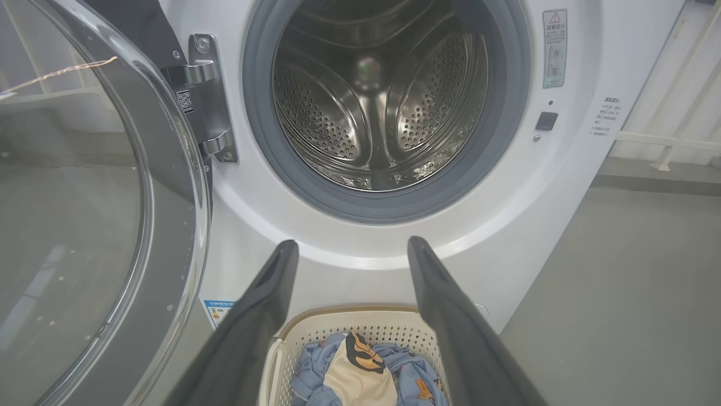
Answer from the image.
Q1. Estimate the true distance between the white washing machine at <569, 186> and the basket at <360, 318>.
A: 37.5 centimeters B: 62.1 centimeters
A1. A

Q2. Can you tell how far the basket at <360, 318> is from the camera?
A: 11.0 centimeters B: 18.1 centimeters C: 29.8 centimeters D: 48.9 centimeters
A2. D

Q3. What's the spatial distance between the spot at <244, 228> and the spot at <482, 208>?
A: 17.9 centimeters B: 62.6 centimeters C: 117.1 centimeters D: 33.5 centimeters
A3. D

